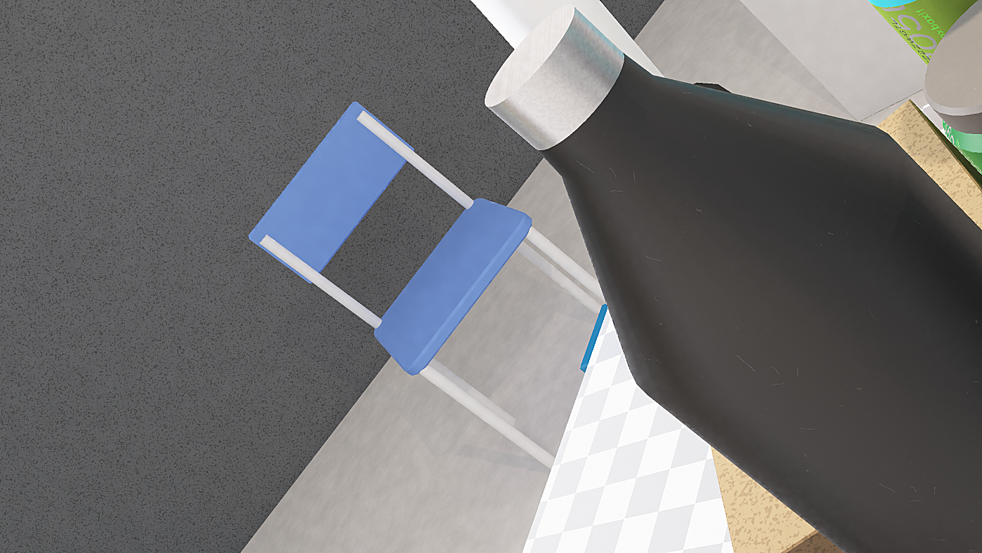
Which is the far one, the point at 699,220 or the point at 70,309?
The point at 70,309, it's more distant.

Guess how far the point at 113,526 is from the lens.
It's about 375 centimeters away.

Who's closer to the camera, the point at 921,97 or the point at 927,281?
The point at 927,281 is closest.

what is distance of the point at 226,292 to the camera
Close to 373 centimeters.

